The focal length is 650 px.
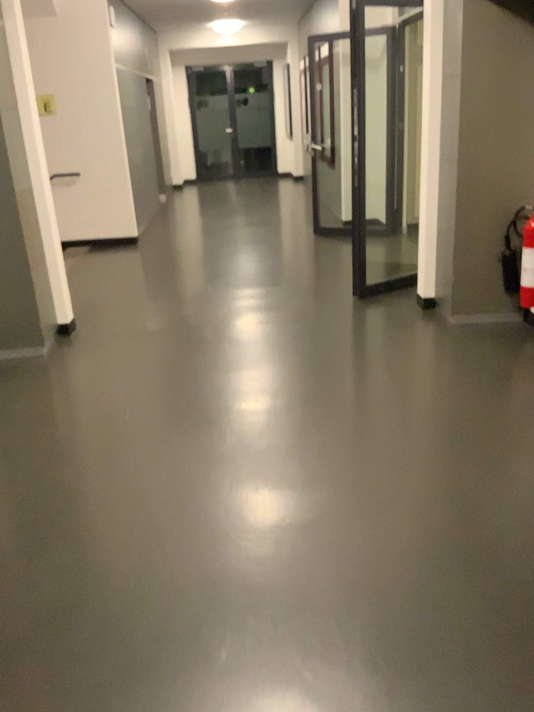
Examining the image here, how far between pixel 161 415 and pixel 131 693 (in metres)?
1.71

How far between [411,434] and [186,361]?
1601 mm

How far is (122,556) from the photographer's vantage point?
2.37 m

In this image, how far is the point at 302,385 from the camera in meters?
3.64

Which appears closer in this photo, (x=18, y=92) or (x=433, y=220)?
(x=18, y=92)

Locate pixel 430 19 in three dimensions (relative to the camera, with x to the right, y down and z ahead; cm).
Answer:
(105, -216, 415)

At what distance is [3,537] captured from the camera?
98.7 inches

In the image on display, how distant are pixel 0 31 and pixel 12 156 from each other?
74 centimetres

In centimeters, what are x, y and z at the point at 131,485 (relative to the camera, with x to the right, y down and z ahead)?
(-58, 55, 279)

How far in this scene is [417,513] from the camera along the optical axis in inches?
98.2

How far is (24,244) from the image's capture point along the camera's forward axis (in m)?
4.21

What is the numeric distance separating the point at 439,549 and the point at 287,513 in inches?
22.9

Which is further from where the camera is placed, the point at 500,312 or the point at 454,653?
the point at 500,312

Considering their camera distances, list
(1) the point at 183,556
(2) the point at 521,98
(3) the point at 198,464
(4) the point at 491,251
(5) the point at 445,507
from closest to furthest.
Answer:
(1) the point at 183,556, (5) the point at 445,507, (3) the point at 198,464, (2) the point at 521,98, (4) the point at 491,251

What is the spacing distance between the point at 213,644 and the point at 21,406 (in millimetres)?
2121

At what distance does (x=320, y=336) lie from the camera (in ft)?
14.2

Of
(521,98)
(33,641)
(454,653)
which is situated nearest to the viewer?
(454,653)

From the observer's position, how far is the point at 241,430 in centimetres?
319

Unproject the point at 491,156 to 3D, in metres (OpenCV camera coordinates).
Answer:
(1.42, -1.26, 4.12)

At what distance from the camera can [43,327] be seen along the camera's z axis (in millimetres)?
4398

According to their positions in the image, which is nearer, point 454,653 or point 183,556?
point 454,653

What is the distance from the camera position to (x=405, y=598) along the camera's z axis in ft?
6.85

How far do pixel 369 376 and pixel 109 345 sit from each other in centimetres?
181
